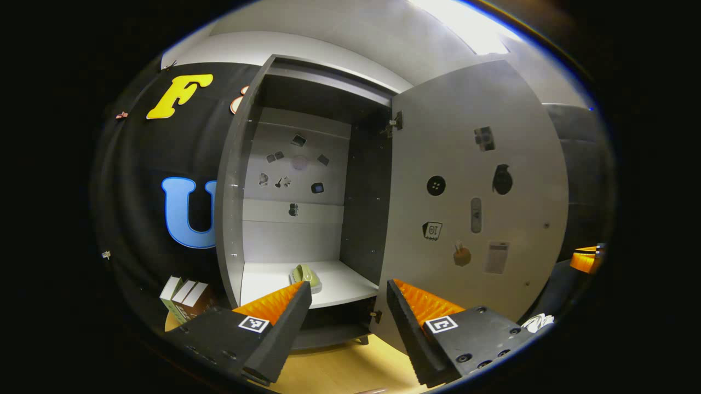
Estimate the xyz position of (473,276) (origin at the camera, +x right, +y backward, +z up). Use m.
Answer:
(0.196, -0.199, -0.137)

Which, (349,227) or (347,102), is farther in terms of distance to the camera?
(349,227)

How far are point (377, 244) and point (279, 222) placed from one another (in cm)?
32.5

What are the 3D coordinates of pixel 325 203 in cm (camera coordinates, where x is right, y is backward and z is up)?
(-8.3, -62.0, -1.7)

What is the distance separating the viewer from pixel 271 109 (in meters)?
0.52

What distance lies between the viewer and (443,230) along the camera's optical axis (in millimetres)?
268

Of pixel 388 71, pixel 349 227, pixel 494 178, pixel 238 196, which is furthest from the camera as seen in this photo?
pixel 388 71

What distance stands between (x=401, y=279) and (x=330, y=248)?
1.128 feet

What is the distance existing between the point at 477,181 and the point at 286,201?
0.53 metres

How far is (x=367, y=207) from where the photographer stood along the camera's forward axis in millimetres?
506

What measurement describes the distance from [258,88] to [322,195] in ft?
1.46

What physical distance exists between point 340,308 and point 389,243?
0.37 m

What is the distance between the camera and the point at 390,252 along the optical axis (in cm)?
38.2

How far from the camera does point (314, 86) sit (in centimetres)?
34.9

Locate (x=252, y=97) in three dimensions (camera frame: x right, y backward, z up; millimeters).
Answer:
(-192, -254, 231)

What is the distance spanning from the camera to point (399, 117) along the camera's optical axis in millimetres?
386

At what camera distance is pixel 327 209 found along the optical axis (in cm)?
61.8

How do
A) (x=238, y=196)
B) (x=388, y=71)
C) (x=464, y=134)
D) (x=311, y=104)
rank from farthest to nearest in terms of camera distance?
(x=388, y=71) > (x=311, y=104) > (x=238, y=196) > (x=464, y=134)

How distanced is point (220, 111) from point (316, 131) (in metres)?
0.46

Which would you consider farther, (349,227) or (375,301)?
(349,227)

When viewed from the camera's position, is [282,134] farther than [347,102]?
Yes

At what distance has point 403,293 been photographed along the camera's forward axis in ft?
0.39

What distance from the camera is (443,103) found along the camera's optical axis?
265 millimetres
